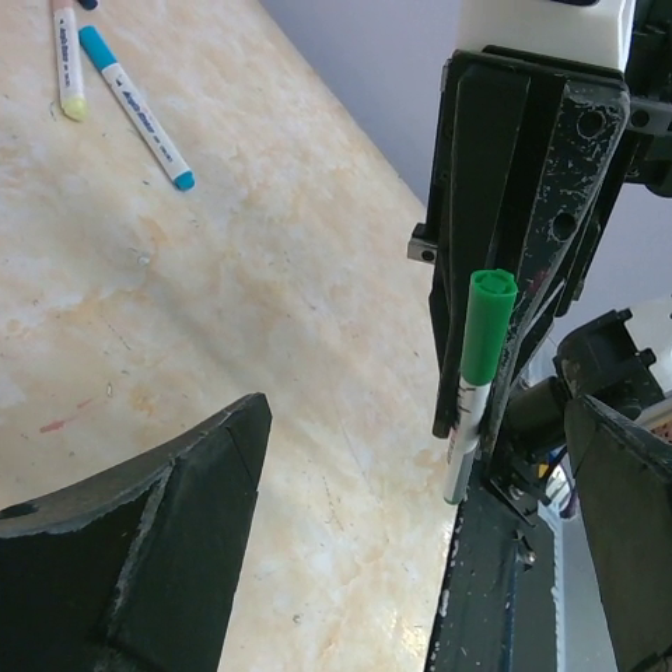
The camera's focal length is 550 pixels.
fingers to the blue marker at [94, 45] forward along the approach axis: 11.0 inches.
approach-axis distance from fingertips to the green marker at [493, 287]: 0.7 inches.
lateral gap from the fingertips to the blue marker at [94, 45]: Left: 8.2 inches.
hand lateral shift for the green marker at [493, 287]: Right: 0.7 inches.
